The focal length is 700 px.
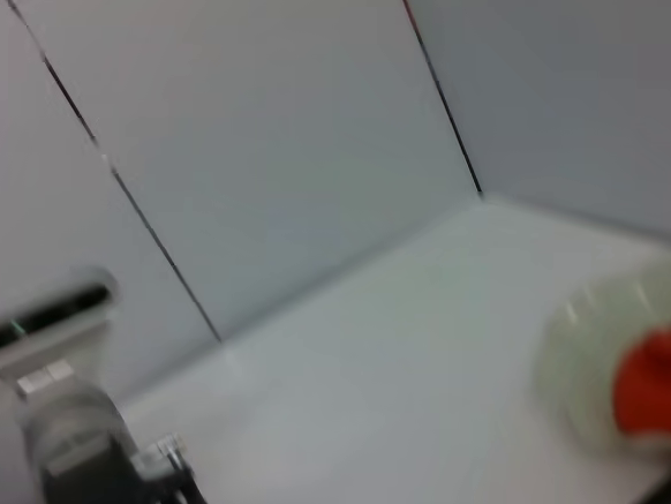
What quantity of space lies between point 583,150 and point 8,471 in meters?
0.75

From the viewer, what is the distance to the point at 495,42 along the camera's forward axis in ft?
2.45

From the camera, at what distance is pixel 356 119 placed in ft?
2.90

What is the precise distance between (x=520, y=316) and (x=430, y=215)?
0.29 m

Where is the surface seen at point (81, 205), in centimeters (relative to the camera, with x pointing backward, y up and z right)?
(-80.5, 5.3, -28.9)

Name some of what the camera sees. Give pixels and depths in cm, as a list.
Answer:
- fruit plate [582,351]: 54.5 cm

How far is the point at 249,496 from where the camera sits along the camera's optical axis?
2.046 feet

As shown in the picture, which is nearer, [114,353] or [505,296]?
[505,296]

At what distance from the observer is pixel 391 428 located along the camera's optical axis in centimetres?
62.5

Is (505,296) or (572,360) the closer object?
(572,360)

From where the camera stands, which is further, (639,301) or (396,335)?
(396,335)

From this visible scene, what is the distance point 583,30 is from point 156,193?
1.636ft

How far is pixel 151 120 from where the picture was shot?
0.81m

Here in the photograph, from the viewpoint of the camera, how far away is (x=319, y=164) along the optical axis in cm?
88.6

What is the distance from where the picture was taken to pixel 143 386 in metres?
0.88

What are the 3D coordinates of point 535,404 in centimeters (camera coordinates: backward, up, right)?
(-57.1, -12.4, 16.3)

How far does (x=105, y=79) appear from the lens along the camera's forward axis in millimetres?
782

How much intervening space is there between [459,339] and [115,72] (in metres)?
0.47
